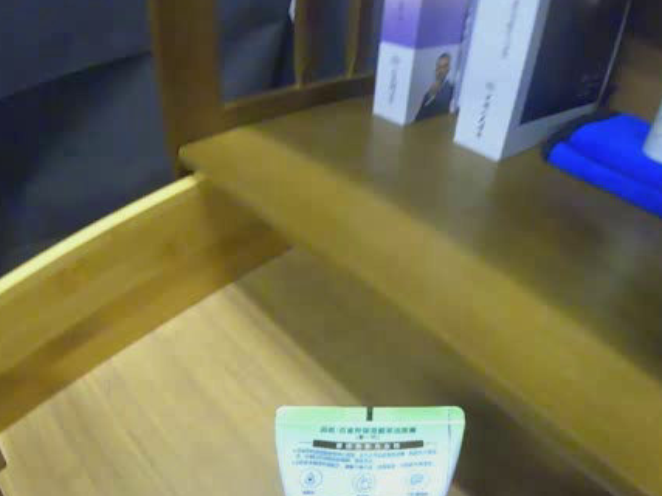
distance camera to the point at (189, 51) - 26.5cm.
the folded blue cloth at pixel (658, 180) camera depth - 24.8cm.
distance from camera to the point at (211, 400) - 27.1cm.
